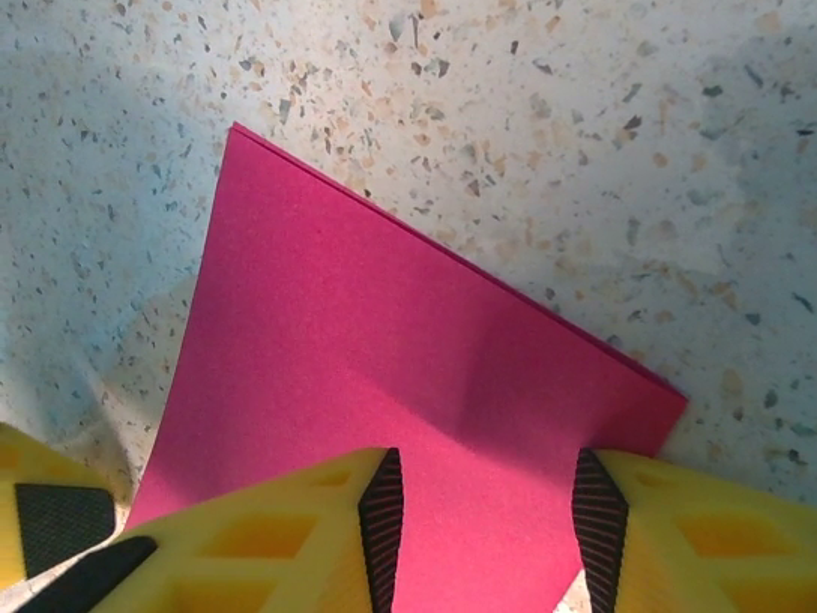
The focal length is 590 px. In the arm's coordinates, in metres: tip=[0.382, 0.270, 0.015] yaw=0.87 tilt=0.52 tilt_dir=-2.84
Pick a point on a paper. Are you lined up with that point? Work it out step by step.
Paper: pixel (376, 343)
Where the gripper would land: (508, 457)
Gap right in the image ~ -0.026 m
Gap up in the image ~ 0.016 m
Image right, in the arm's axes = (cos(yaw), sin(yaw)) = (cos(0.87), sin(0.87)) = (0.645, 0.764)
Image up, in the arm's axes = (-sin(yaw), cos(yaw)) = (-0.764, 0.645)
Move = gap right * image right + gap up * image up = -0.026 * (0.645, 0.764) + 0.016 * (-0.764, 0.645) = (-0.029, -0.010) m
Target = tip + move = (0.382, 0.270) + (-0.029, -0.010) = (0.353, 0.260) m
Distance to move = sqrt((-0.029)**2 + (-0.010)**2) = 0.031 m
Lined up (within 0.02 m)? 0.031 >= 0.02, so no
